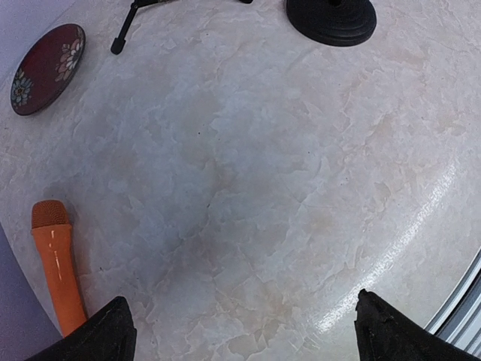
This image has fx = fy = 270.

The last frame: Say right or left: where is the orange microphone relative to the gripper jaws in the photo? left
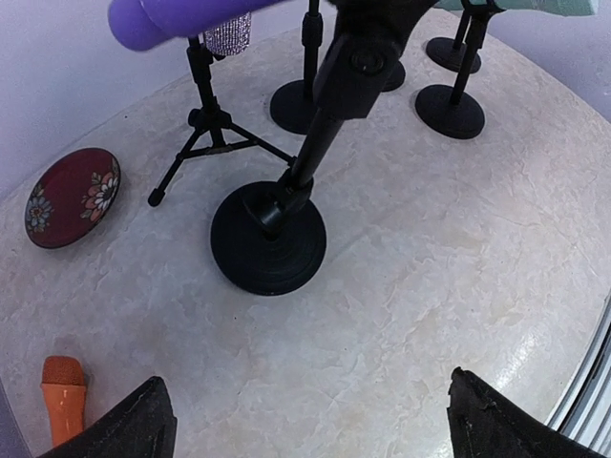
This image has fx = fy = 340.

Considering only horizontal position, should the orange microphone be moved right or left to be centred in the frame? right
